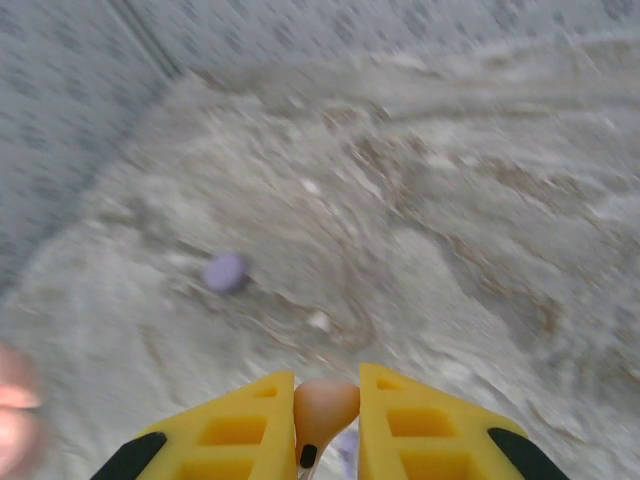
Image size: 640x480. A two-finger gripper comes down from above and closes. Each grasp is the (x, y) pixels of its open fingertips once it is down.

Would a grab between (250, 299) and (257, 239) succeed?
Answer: No

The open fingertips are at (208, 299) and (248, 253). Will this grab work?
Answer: Yes

